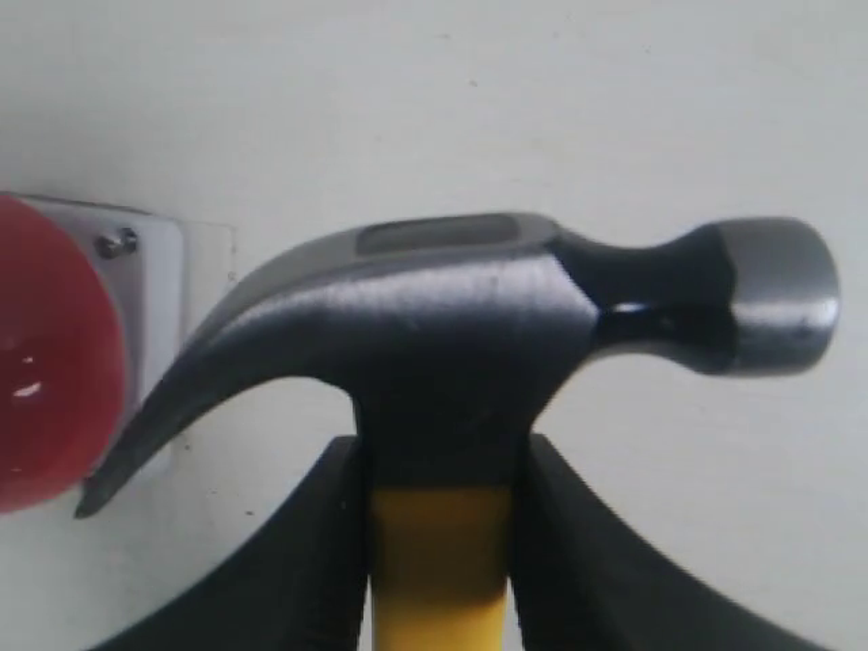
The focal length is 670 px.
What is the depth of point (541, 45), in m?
0.20
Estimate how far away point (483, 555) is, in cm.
10.7
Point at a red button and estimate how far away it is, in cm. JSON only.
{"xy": [61, 339], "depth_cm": 17.5}
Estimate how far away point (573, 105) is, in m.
0.20
